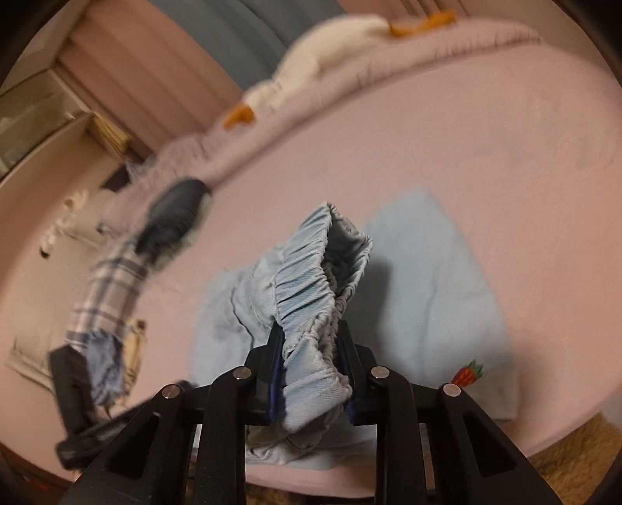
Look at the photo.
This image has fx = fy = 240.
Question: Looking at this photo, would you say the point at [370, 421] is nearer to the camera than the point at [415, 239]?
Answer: Yes.

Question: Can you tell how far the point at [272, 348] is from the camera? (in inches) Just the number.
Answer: 3.6

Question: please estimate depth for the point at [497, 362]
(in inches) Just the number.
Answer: 3.7

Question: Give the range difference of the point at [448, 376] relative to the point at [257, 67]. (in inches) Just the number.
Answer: -34.6

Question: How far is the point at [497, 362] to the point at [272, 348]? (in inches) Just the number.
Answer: 4.7

